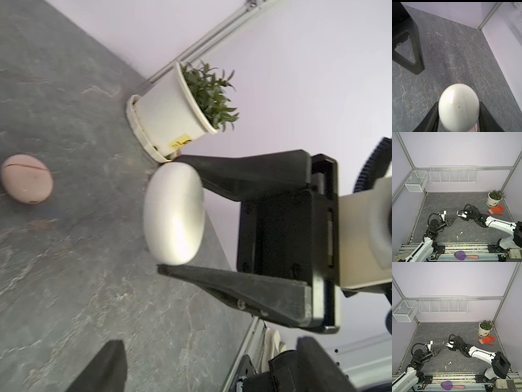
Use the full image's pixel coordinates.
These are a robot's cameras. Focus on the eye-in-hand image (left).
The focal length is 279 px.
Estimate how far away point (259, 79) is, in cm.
81.5
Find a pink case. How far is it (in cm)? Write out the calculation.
Pixel: (27, 184)
Opposite edges: (15, 200), (37, 158)
Span in pixels = sqrt((37 - 15)**2 + (200 - 158)**2) = 47 px
Real span ~ 4.7 cm
Distance from the camera = focal length * real span / span in pixels = 279 * 4.7 / 47 = 27.9 cm
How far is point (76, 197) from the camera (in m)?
0.36
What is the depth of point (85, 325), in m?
0.29
